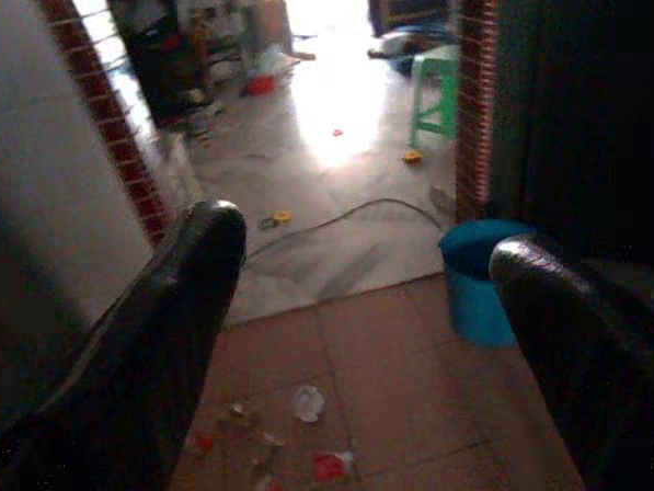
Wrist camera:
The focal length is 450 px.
Q1. I'd like the distance from the camera to the point at (x=196, y=453).
1: 1032 mm 2: 558 mm
A1. 1: 1032 mm

Q2. closer to camera: the point at (x=237, y=453) or the point at (x=599, y=486)?
1: the point at (x=237, y=453) 2: the point at (x=599, y=486)
A2. 2: the point at (x=599, y=486)

Q3. Check: the point at (x=240, y=242) nearer than 76 mm to camera?
1: No 2: Yes
A3. 1: No

